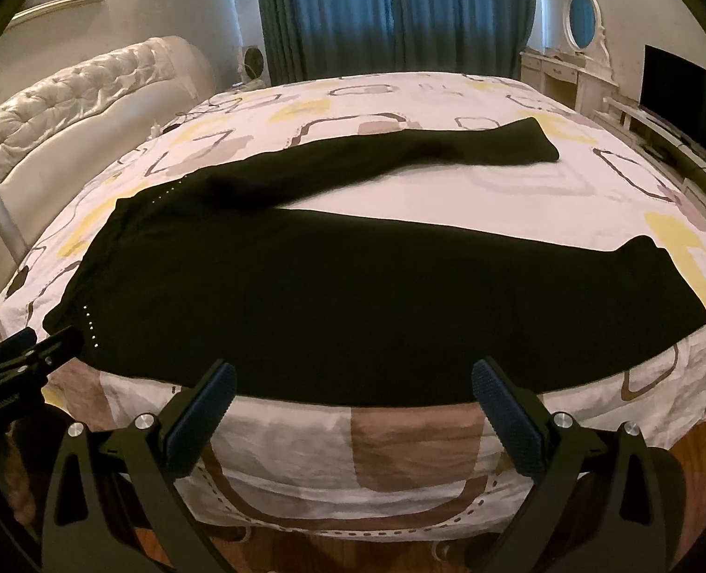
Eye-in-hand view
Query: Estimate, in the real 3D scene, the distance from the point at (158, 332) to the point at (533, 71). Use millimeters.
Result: 3301
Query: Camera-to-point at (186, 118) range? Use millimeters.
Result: 1012
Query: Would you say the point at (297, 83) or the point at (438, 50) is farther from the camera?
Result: point at (438, 50)
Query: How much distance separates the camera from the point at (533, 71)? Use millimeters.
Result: 1772
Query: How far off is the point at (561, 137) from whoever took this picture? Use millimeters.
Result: 496
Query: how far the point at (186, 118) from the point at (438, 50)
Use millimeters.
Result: 2545
